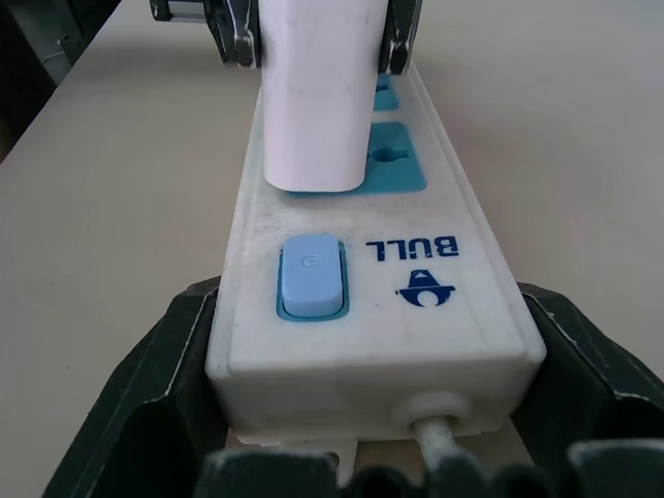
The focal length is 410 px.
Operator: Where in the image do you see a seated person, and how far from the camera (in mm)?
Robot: not found
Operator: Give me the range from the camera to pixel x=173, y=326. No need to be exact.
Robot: roughly 69 mm
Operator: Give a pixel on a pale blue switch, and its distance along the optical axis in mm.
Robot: x=310, y=273, 73 mm
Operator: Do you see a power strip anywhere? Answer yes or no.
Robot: yes
